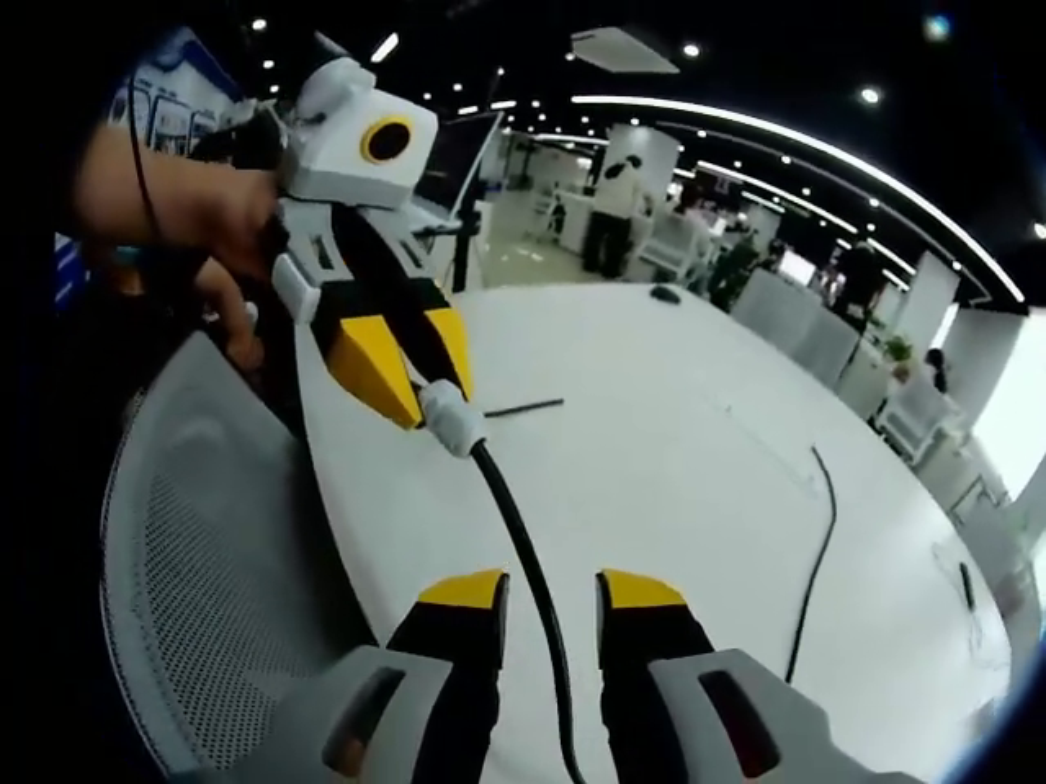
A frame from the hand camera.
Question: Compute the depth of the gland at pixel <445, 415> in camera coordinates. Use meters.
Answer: Around 0.124 meters

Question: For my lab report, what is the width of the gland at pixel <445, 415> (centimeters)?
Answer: Around 1.7 centimeters

